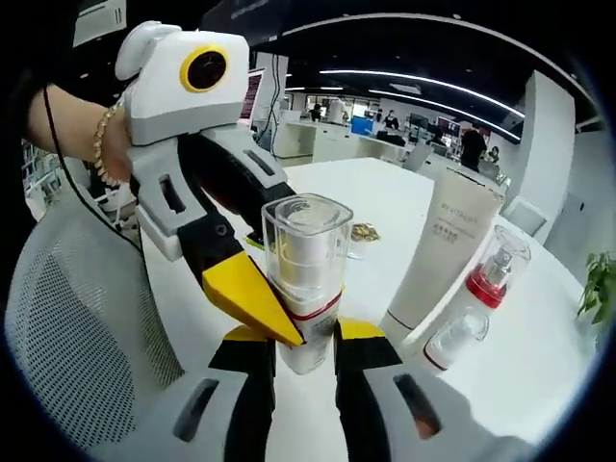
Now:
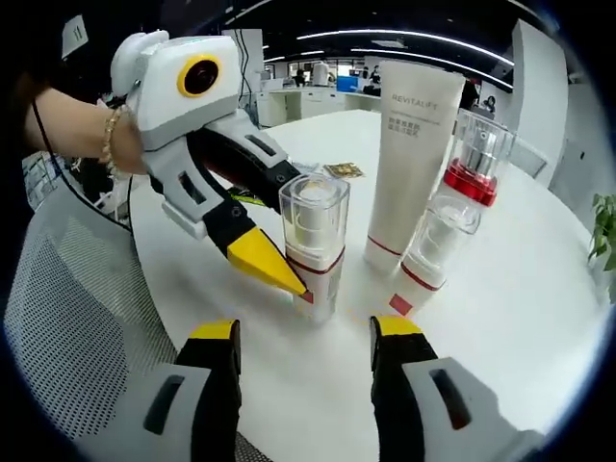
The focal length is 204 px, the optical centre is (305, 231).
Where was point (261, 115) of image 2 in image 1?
[274, 144]
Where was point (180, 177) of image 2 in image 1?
moved
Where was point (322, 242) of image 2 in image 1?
moved
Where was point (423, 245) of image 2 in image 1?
[442, 338]
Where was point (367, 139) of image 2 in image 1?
[382, 195]
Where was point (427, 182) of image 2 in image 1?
[451, 280]
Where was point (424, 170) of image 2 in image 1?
[451, 271]
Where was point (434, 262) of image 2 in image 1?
[449, 351]
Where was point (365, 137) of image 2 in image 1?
[380, 193]
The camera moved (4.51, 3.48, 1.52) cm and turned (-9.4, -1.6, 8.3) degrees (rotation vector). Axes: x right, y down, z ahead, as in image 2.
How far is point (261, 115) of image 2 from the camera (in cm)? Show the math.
In image 1: (274, 144)
Lens distortion: too large to triangulate
Depth by eye: about 325.6 cm
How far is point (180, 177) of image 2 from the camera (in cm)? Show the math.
In image 1: it moved, so can't triangulate
Depth by eye: about 10.3 cm
